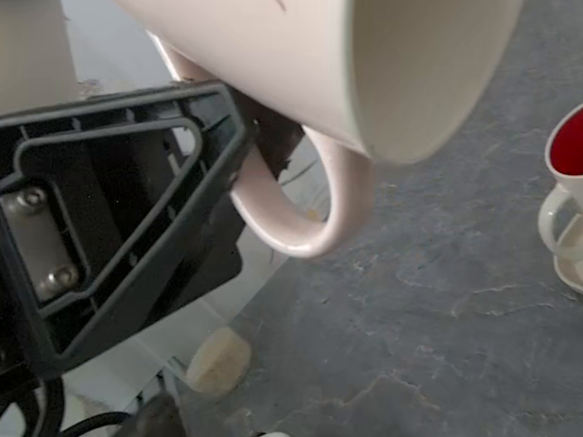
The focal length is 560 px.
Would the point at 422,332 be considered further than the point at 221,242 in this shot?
Yes

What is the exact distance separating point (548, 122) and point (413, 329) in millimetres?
245

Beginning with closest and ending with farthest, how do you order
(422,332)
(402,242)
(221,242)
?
(221,242)
(422,332)
(402,242)

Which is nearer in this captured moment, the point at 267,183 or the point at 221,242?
the point at 267,183

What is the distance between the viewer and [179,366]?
767mm

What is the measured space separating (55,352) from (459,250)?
0.41m

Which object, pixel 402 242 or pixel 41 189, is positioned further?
pixel 402 242

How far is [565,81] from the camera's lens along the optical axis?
0.56 metres

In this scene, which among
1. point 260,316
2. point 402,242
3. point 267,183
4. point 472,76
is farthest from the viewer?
point 260,316

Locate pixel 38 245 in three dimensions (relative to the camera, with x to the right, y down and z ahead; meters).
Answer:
(-0.063, 0.004, 0.170)

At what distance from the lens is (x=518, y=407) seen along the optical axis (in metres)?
0.37

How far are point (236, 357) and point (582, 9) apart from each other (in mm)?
571

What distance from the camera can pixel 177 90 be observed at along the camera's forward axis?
14.5 cm

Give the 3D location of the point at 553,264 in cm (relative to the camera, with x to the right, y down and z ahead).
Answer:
(20.5, 3.5, 41.9)

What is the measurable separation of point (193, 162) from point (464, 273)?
0.39 m

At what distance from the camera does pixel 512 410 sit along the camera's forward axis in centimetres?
37.1

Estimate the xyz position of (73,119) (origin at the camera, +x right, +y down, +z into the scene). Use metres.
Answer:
(-0.055, -0.026, 0.161)

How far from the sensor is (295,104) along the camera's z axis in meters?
0.10

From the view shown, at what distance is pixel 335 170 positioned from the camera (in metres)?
0.12

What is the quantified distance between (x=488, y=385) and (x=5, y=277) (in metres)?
0.32

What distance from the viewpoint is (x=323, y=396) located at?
52.8cm

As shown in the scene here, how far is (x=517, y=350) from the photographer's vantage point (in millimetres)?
396

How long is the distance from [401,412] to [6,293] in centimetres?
33.5
